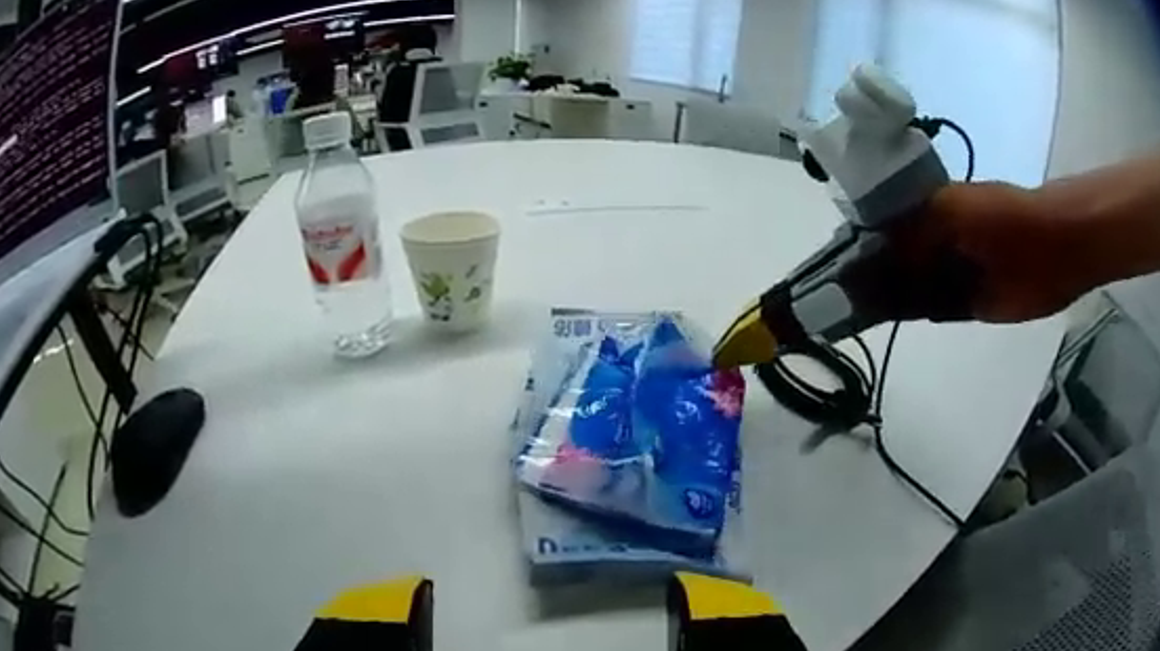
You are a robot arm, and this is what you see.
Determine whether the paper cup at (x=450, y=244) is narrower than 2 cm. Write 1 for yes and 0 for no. 0
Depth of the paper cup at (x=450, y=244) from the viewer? About 28.0 cm.
